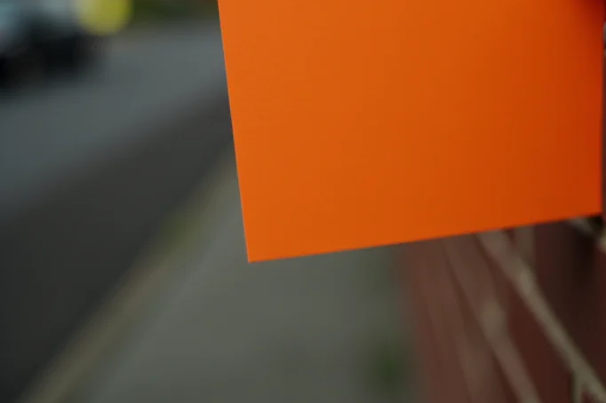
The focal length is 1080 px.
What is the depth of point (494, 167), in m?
0.42
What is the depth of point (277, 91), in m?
0.40
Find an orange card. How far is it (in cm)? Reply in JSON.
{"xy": [410, 85], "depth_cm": 41.3}
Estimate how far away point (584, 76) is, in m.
0.43
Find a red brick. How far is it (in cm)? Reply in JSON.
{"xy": [590, 304], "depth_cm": 44.8}
